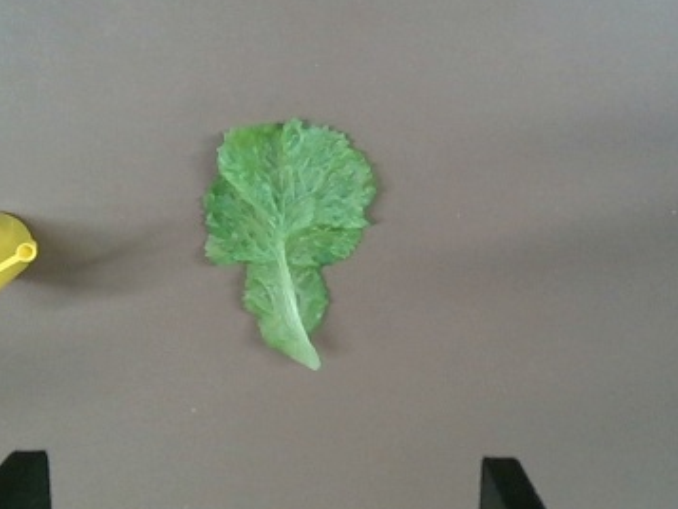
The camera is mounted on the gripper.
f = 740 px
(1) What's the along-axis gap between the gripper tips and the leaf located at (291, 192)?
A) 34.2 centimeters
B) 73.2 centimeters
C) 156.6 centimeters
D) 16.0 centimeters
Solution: A) 34.2 centimeters
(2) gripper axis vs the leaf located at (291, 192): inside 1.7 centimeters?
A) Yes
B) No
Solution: B) No
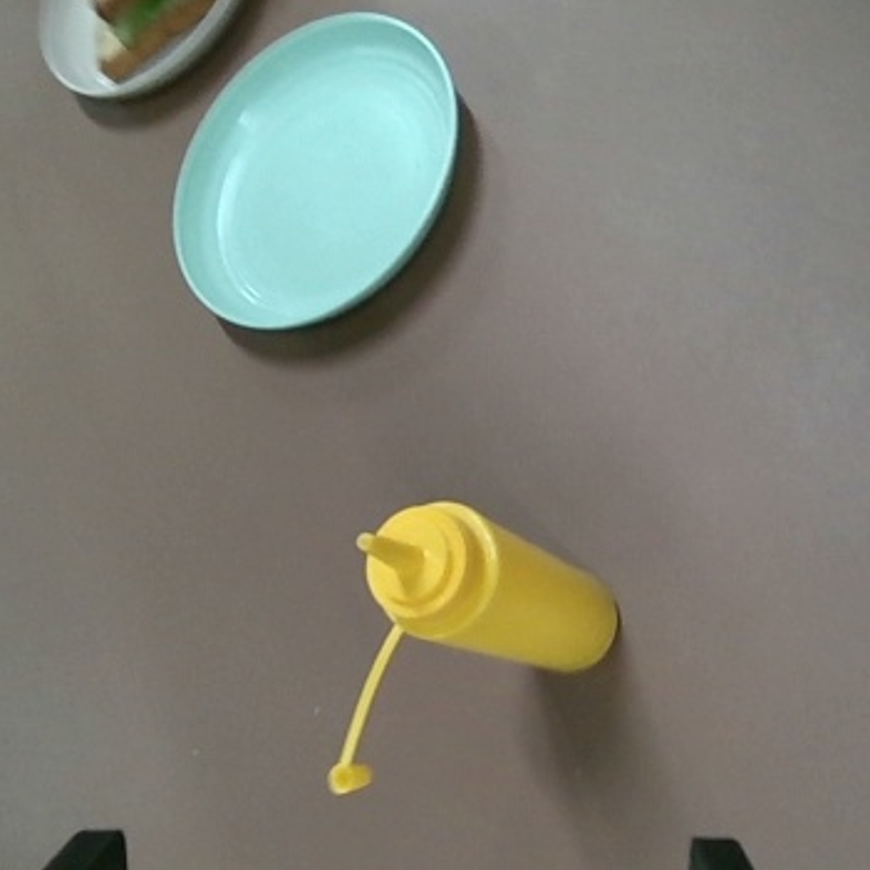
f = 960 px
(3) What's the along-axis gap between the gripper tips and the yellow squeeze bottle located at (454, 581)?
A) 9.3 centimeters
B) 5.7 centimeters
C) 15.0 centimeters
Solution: C) 15.0 centimeters
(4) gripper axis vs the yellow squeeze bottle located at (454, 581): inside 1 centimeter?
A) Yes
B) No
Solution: B) No
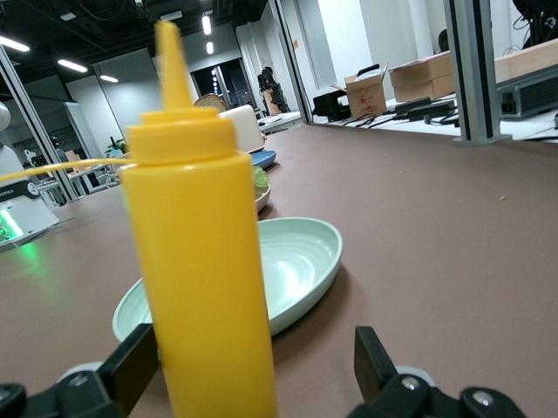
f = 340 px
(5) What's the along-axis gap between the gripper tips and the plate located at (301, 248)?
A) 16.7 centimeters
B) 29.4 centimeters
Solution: A) 16.7 centimeters
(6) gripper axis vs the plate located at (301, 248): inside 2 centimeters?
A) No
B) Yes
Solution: A) No
